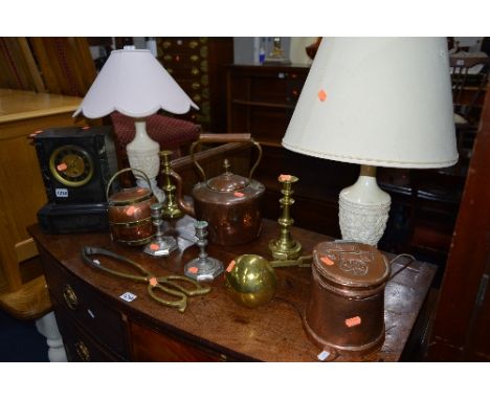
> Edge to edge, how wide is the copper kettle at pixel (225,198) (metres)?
Best guess: 0.29 meters.
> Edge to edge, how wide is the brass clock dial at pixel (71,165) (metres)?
Best guess: 0.13 meters.
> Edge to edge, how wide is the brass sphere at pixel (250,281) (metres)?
Best guess: 0.11 meters.
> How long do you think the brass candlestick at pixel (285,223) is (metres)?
0.21 meters or so.
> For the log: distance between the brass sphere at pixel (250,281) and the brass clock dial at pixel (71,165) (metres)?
0.67 meters
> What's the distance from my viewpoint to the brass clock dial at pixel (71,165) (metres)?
About 1.43 meters.
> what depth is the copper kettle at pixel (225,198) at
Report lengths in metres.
1.25 meters or so.
